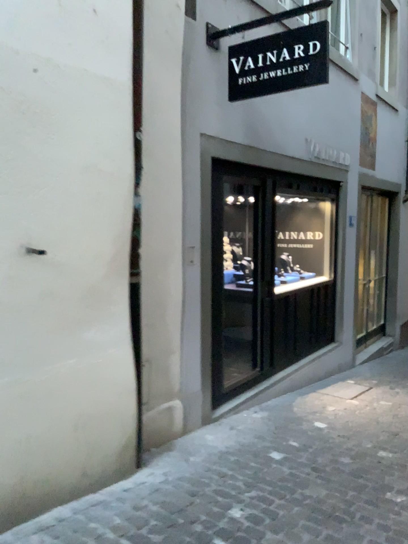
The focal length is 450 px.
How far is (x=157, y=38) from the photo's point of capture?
2.84 meters

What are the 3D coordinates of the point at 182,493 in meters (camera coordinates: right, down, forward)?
(-0.11, 1.24, 2.49)

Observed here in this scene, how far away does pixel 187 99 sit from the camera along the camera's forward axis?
10.6 feet

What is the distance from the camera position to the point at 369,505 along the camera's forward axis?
8.46ft

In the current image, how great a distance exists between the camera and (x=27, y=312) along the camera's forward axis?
6.56 ft

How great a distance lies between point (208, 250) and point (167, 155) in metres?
0.86

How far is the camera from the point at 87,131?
2.18 metres

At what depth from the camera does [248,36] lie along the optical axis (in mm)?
3273

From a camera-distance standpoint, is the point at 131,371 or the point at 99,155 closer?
the point at 99,155

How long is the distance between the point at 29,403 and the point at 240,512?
1211 mm

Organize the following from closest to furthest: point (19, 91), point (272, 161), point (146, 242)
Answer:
point (19, 91), point (146, 242), point (272, 161)

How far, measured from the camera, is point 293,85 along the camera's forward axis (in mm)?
3072

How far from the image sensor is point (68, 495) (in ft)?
7.49

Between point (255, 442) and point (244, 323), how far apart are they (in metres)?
1.72

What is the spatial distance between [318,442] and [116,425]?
1.70 m

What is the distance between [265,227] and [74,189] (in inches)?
103

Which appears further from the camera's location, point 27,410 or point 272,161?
point 272,161

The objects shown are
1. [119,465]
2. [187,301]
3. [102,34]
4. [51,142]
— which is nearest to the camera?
[51,142]

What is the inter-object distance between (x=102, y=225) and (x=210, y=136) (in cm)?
155

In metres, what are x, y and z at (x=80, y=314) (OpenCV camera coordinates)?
(-0.61, 0.24, 2.25)

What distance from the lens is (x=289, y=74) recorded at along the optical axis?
120 inches

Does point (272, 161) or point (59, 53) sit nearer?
point (59, 53)

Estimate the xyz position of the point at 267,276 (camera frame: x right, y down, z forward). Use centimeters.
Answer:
(63, 10, 446)
